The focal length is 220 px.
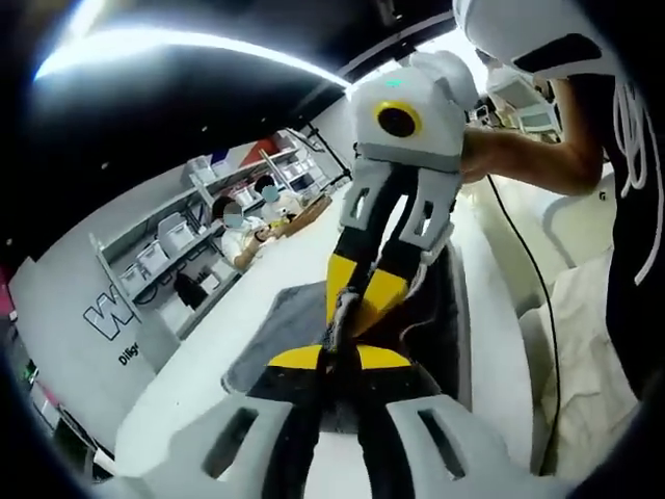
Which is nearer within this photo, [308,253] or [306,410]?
[306,410]

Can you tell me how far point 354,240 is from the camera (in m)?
0.157

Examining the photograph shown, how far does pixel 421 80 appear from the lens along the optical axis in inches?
3.66

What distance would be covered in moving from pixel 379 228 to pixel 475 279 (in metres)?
0.132

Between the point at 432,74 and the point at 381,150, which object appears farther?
the point at 381,150

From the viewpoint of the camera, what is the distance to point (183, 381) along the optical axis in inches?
16.50

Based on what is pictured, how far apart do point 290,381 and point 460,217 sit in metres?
0.344

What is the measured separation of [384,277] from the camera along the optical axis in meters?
0.138

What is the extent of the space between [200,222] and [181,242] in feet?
2.714

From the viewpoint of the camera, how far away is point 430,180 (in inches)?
5.60

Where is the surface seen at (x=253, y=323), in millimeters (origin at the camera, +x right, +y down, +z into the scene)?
(-203, 182, 483)

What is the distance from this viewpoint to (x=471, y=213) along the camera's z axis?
0.304 m

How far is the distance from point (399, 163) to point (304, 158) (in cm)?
521.5

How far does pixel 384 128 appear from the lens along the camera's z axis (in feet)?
0.404

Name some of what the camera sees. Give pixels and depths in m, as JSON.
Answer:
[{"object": "grey towel", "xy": [281, 322], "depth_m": 0.363}]

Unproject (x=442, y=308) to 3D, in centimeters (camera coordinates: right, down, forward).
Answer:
(10.4, 5.9, 19.4)

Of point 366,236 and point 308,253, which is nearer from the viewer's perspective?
point 366,236

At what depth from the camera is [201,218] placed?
277.7 centimetres
